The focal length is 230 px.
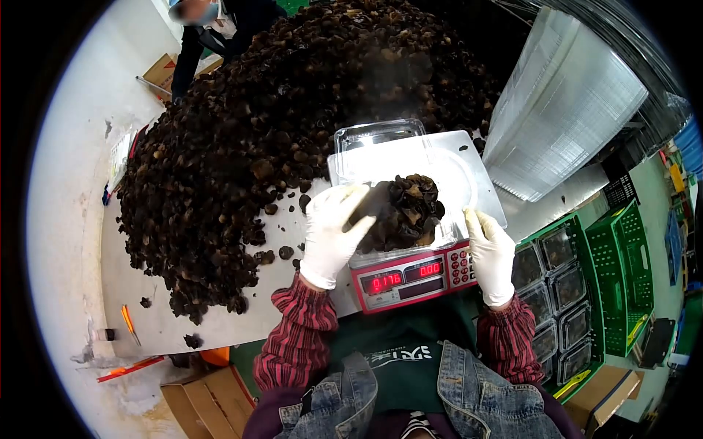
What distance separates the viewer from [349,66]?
40.4 centimetres

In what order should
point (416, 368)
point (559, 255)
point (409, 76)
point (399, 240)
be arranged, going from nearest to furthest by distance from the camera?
point (416, 368) < point (399, 240) < point (409, 76) < point (559, 255)

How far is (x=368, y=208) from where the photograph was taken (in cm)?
32.6

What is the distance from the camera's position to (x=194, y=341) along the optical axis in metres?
0.436

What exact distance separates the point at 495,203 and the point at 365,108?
1.200 feet

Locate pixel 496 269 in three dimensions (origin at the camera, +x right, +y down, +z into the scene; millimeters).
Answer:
(162, 50, 256)

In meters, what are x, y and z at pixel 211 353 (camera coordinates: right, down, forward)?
(-1.171, 0.891, 1.143)

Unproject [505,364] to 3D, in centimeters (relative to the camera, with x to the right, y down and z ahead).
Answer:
(21.3, 21.3, 26.5)

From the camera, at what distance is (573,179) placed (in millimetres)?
514

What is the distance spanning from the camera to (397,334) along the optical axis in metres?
0.470

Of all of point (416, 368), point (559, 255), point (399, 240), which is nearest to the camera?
point (416, 368)

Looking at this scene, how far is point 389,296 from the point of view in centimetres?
40.3

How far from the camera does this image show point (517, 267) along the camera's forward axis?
1.785 feet

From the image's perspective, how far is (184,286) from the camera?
0.443m

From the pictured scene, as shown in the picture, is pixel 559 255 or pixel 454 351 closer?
pixel 454 351

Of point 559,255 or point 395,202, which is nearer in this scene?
point 395,202

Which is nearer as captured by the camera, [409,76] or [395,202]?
[395,202]

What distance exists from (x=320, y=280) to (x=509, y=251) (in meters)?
0.253

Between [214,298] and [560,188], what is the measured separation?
100.3cm

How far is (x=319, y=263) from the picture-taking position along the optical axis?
10.84 inches

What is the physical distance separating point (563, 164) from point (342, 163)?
17.00 inches

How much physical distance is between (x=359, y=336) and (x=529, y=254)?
541 millimetres

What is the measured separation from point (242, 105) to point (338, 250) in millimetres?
466
